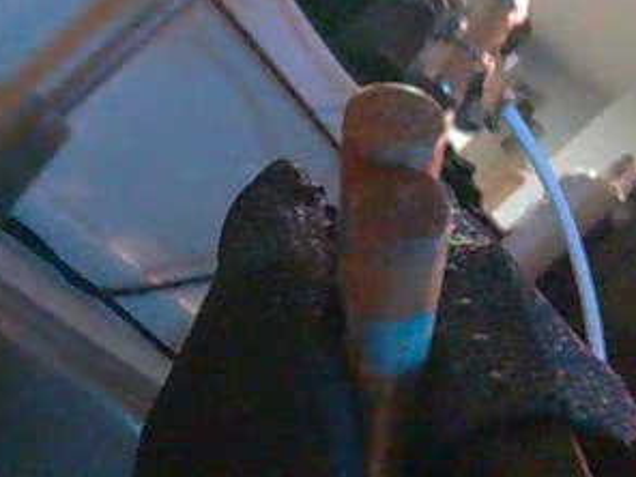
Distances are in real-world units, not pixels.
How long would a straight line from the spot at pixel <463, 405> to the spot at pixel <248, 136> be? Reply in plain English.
distance from the spot at pixel <463, 405> to the spot at pixel <248, 136> is roughly 516 mm
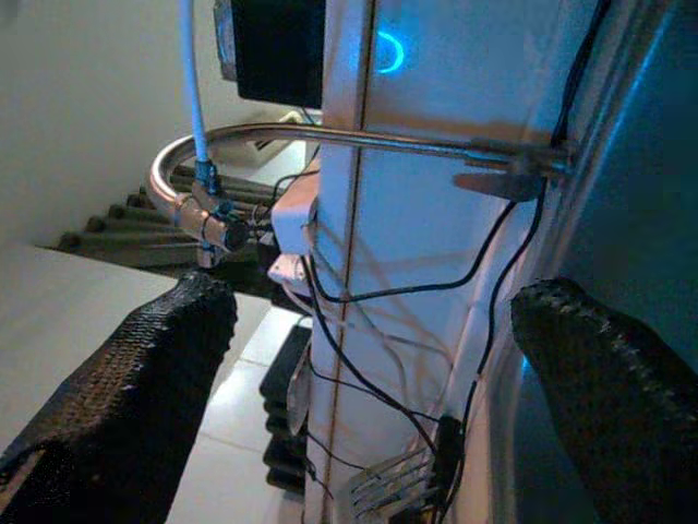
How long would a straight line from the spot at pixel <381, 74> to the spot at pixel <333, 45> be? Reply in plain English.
distance from the spot at pixel <381, 74> to the spot at pixel <333, 45> is roughly 54 mm
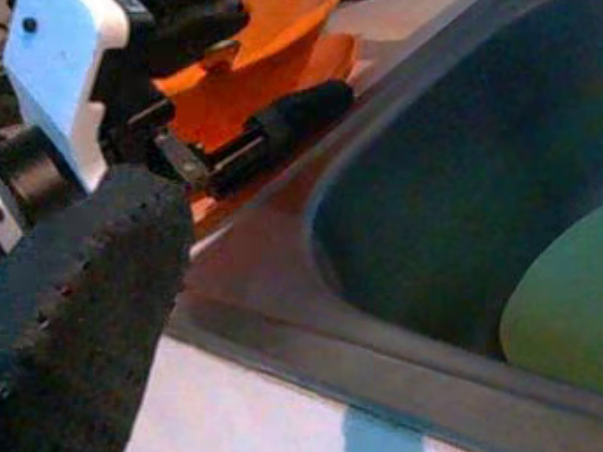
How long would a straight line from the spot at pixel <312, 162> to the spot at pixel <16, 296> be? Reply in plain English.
distance from the spot at pixel <312, 162> to the spot at pixel <16, 296> is roughly 279 mm
